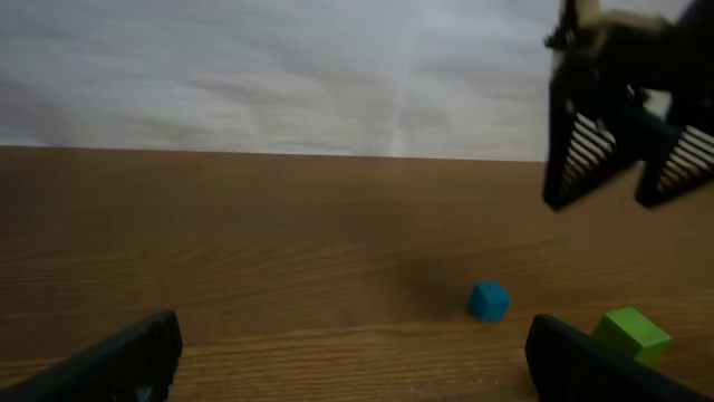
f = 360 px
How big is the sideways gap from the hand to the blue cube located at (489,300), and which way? 12.6 cm right
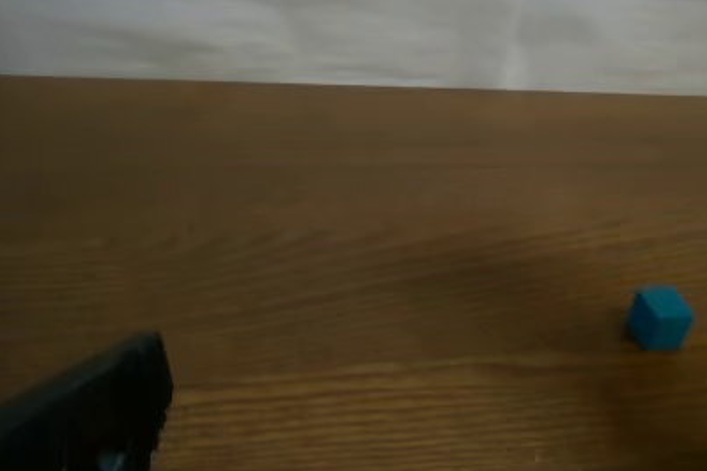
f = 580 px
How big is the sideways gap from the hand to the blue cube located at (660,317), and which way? 12.6 cm right
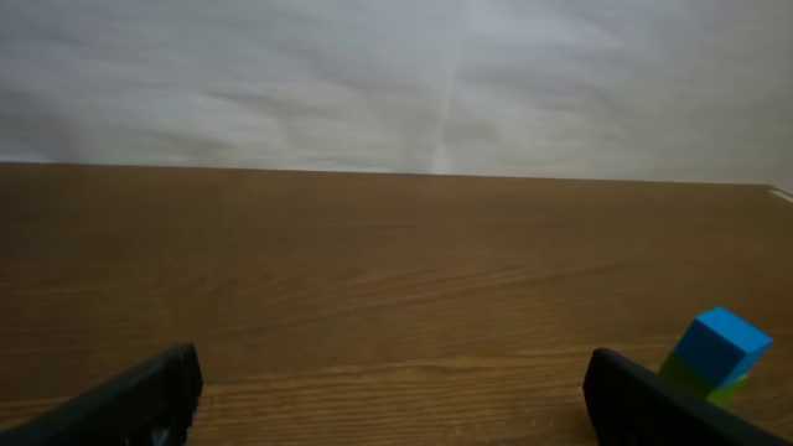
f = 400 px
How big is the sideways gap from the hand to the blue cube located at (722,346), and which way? 18.7 cm right
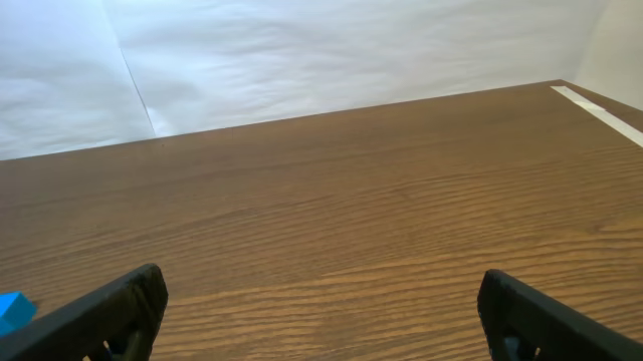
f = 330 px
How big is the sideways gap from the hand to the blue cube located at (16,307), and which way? 27.4 cm left
